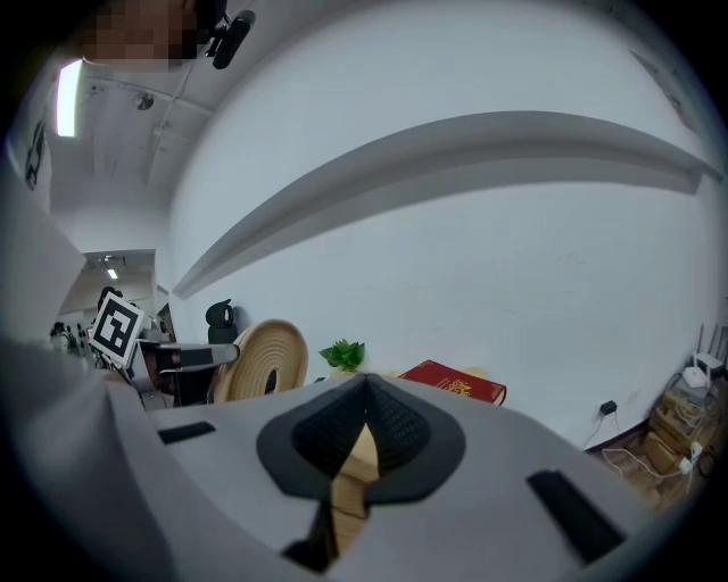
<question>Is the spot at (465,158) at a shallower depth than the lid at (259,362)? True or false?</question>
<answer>False</answer>
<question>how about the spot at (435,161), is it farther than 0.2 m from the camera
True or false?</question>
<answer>True</answer>
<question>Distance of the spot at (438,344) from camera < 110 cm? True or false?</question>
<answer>True</answer>
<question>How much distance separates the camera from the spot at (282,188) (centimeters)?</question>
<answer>56</answer>
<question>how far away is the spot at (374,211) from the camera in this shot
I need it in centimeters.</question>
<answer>61</answer>
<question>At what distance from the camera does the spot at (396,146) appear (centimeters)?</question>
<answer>44</answer>
